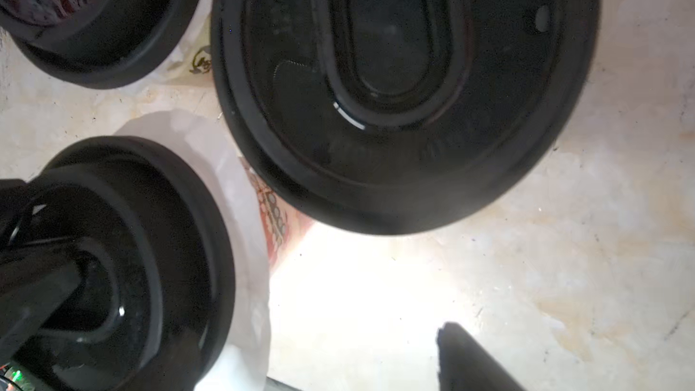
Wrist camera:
The fingertips will meet the black lid at <402, 75> after a gripper-frame move of 0.019 m right, 0.074 m up and 0.009 m forward.
